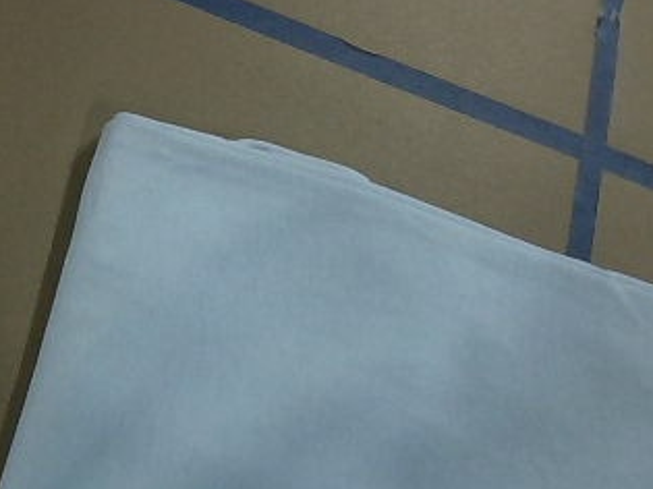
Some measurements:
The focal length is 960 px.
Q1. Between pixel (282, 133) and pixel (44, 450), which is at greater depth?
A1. pixel (282, 133)

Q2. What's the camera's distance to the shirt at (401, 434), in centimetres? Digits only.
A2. 31.5

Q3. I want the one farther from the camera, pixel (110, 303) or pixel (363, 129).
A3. pixel (363, 129)

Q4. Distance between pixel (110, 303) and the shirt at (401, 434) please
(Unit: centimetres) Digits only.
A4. 10.2

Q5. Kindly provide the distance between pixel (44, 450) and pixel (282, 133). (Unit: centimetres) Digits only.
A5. 13.1

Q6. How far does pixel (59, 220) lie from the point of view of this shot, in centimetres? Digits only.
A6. 28.9

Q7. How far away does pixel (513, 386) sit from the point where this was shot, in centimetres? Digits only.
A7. 33.5

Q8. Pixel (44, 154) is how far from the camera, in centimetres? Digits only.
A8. 29.3

